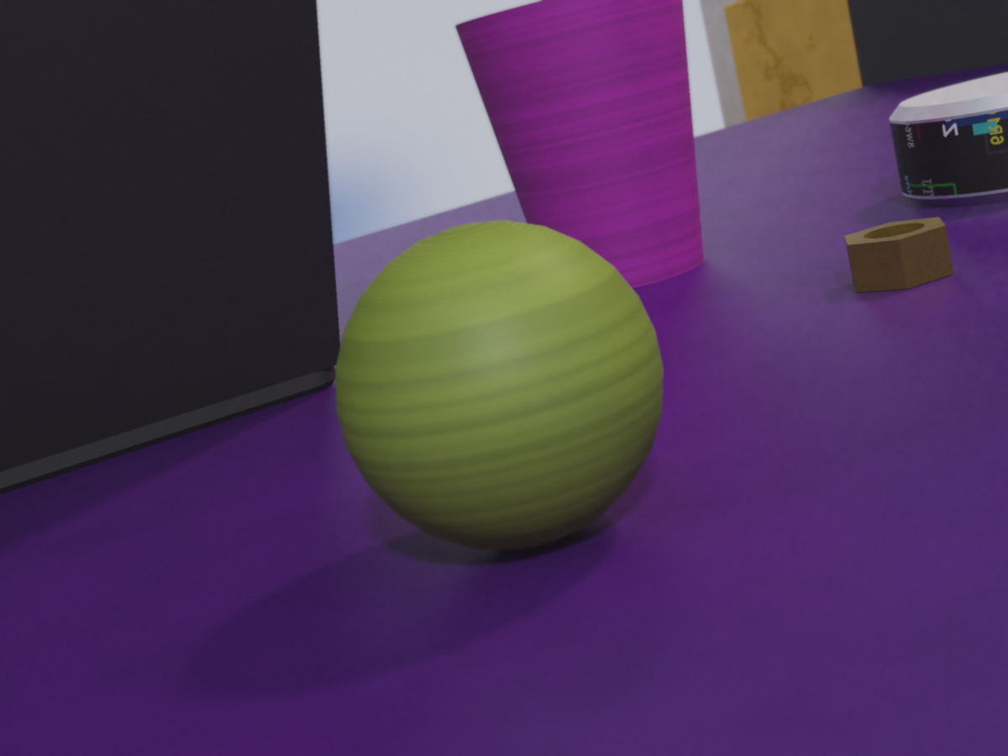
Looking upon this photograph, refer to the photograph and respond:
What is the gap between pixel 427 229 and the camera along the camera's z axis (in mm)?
801

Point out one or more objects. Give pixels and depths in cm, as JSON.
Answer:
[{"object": "nut", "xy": [899, 255], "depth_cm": 36.2}]

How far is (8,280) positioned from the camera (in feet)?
1.13

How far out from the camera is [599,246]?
0.46 m

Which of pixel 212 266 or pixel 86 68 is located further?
pixel 212 266

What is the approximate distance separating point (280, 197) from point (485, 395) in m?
0.17

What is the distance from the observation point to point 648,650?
19.0cm

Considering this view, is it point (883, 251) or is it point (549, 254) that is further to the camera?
point (883, 251)

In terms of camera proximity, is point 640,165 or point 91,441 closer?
point 91,441

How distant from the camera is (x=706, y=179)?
2.350 feet

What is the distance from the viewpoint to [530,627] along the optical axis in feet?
0.68

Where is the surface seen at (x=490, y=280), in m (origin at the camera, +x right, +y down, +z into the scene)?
(-0.002, -0.015, 0.216)

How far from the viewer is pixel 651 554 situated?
22.4cm

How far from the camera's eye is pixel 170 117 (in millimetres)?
337

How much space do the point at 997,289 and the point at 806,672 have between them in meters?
0.20

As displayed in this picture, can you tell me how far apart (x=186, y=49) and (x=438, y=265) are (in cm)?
13.9

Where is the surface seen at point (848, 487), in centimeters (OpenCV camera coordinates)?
(5.8, 1.8, 23.3)

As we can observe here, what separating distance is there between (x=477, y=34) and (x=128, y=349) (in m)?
0.16
